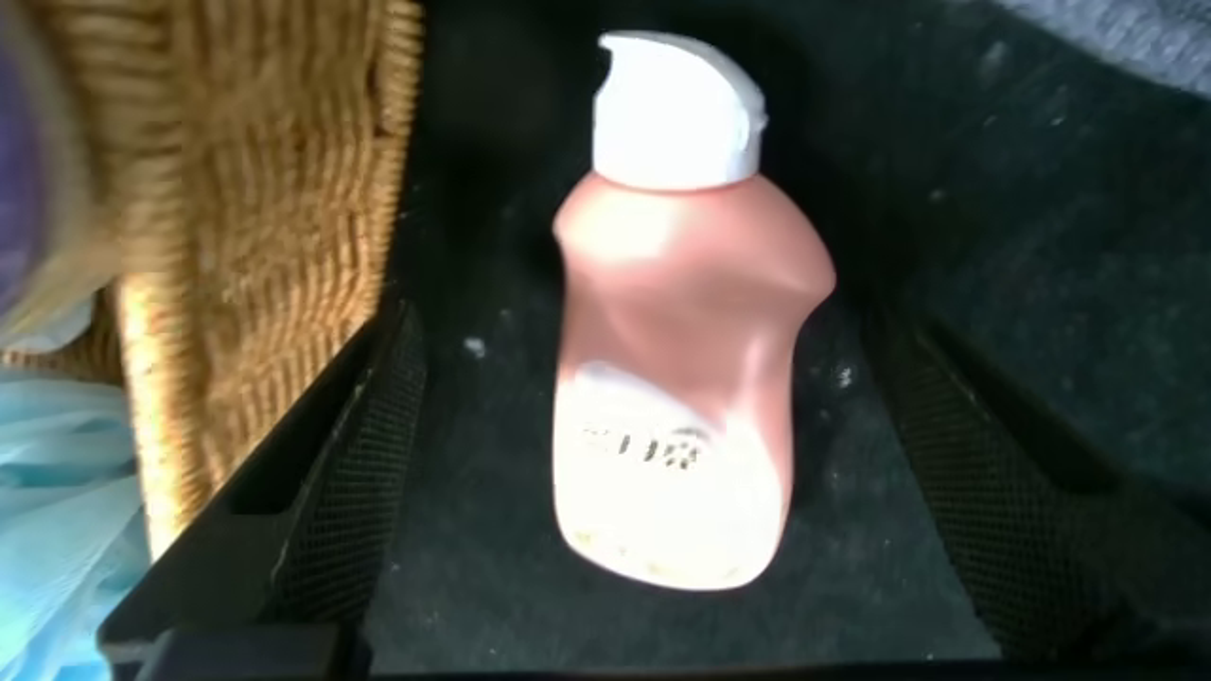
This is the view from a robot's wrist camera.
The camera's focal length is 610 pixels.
Before the grasp: does the bottle located at (701, 275) fit within a 9.2 cm grip aperture?
A. Yes
B. No
=> A
From the image, estimate how long the bottle located at (701, 275) really is.
A. 10 cm
B. 6 cm
=> A
At what distance from the camera does the bottle located at (701, 275) appear?
A. 6 cm
B. 2 cm
C. 10 cm
D. 4 cm
=> C
